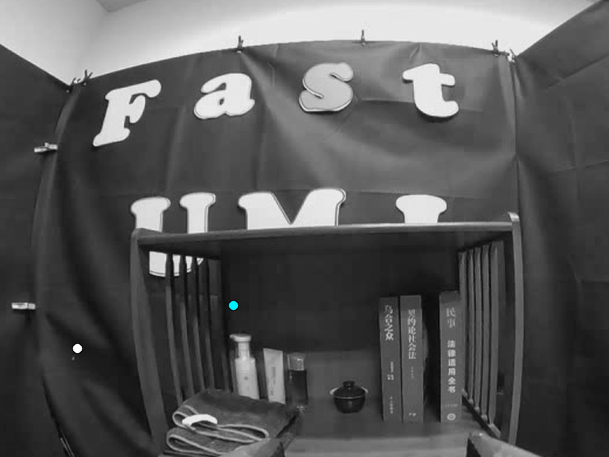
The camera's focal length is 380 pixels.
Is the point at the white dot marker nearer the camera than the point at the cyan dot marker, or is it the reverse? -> Weighing the point at the white dot marker against the point at the cyan dot marker for camera distance, the nearer is the point at the cyan dot marker.
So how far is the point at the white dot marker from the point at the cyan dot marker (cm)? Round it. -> The point at the cyan dot marker lies at a distance from the point at the white dot marker of about 84 centimetres.
